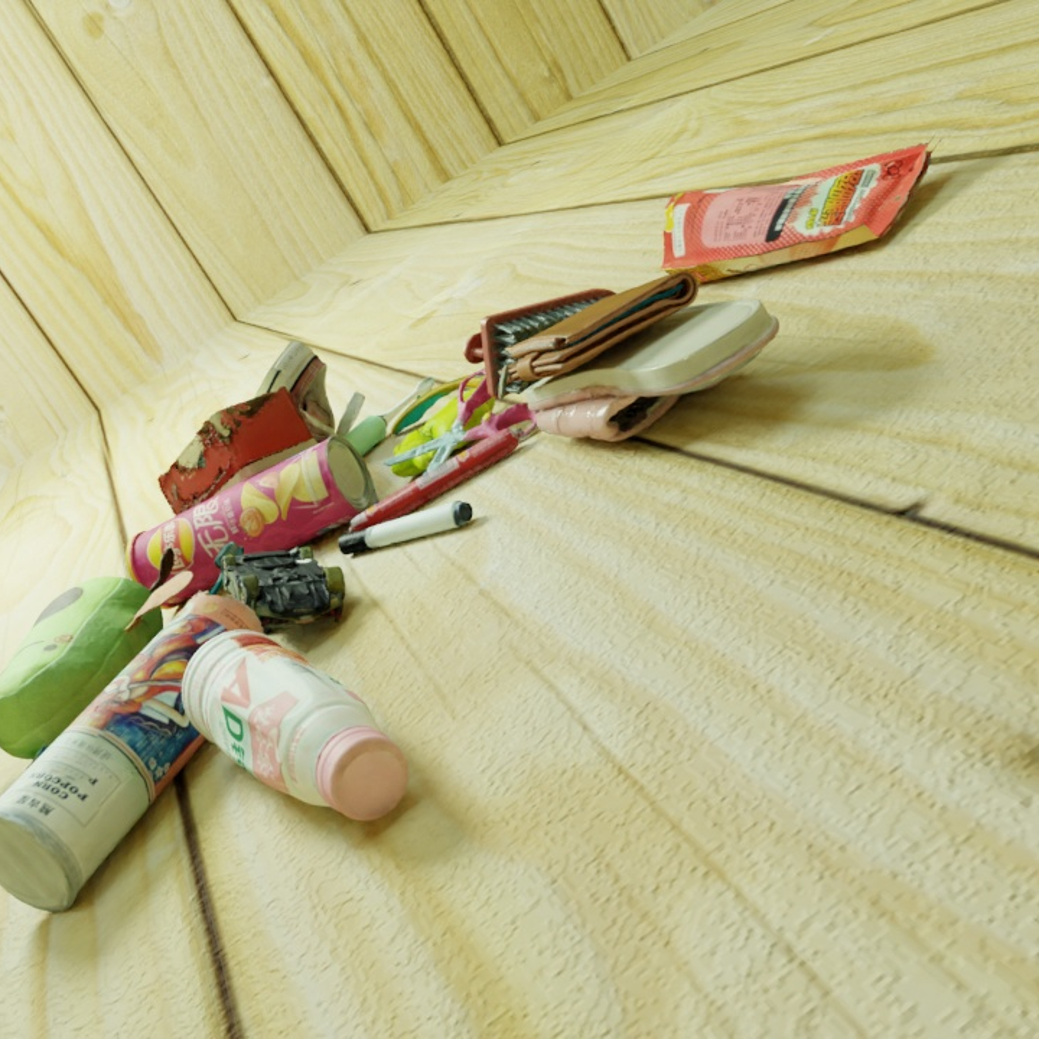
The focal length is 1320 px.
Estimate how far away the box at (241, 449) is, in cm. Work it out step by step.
Edge pixels: (159, 485), (297, 408)
Real span across the view ≈ 14.2 cm
Span in the image = √((297 − 159)² + (485 − 408)²) = 158 px
Depth = focal length × real span ÷ span in the image = 1320 × 14.2 ÷ 158 = 118.6 cm
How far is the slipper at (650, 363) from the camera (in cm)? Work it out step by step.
Edge pixels: (545, 432), (770, 313)
Real span across the view ≈ 16.7 cm
Span in the image = √((770 − 545)² + (432 − 313)²) = 255 px
Depth = focal length × real span ÷ span in the image = 1320 × 16.7 ÷ 255 = 86.4 cm
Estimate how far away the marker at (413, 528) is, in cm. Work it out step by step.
Edge pixels: (339, 547), (473, 510)
Real span across the view ≈ 9.9 cm
Span in the image = √((473 − 339)² + (547 − 510)²) = 139 px
Depth = focal length × real span ÷ span in the image = 1320 × 9.9 ÷ 139 = 94.0 cm
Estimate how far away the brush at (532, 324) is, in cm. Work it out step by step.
Edge pixels: (603, 289), (499, 399)
Real span across the view ≈ 11.9 cm
Span in the image = √((603 − 499)² + (399 − 289)²) = 151 px
Depth = focal length × real span ÷ span in the image = 1320 × 11.9 ÷ 151 = 104.0 cm
